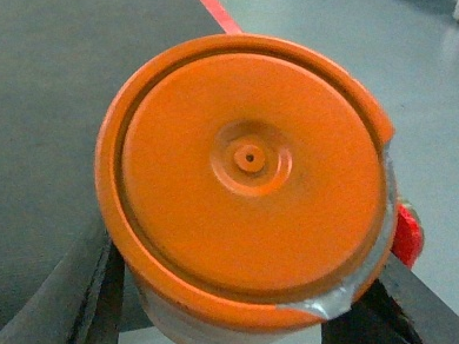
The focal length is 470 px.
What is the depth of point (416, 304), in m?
0.065
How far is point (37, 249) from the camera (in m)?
0.380
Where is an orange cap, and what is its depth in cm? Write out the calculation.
Pixel: (240, 173)
Opposite edges: (108, 110), (374, 244)
Apparent size = √((374 - 108)² + (244 - 110)²) = 298 px
True size ≈ 4.2 cm
Depth = focal length · true size / apparent size = 470 · 4.2 / 298 = 6.6 cm
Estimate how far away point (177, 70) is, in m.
0.070
